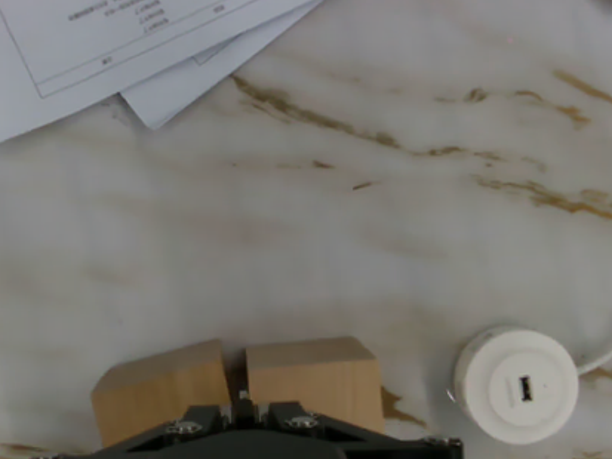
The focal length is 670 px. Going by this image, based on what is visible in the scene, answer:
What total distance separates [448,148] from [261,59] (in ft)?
0.34

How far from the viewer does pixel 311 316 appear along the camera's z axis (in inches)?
13.46

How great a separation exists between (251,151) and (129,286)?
0.300 feet

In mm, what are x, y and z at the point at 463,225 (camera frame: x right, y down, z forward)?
(80, -2, 351)

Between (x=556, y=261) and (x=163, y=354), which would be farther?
(x=556, y=261)

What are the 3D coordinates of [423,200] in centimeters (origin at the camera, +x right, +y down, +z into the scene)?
(5.9, -1.5, 34.8)

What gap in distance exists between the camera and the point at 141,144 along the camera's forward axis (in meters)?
0.33

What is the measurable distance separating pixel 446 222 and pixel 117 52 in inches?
7.31

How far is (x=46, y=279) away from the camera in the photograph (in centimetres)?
32.4

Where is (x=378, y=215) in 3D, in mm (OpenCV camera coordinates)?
(37, -7, 345)

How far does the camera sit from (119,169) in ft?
1.08

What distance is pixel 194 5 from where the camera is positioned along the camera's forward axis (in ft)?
1.08

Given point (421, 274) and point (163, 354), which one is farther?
point (421, 274)

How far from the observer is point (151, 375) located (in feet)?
0.94

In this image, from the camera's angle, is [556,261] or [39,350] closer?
[39,350]

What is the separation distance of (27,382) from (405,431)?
0.633 feet

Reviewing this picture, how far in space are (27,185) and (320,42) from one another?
0.16 meters

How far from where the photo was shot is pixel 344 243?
34.3 centimetres

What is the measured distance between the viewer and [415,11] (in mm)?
346

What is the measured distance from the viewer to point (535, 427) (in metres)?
0.34

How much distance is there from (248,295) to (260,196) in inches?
2.00
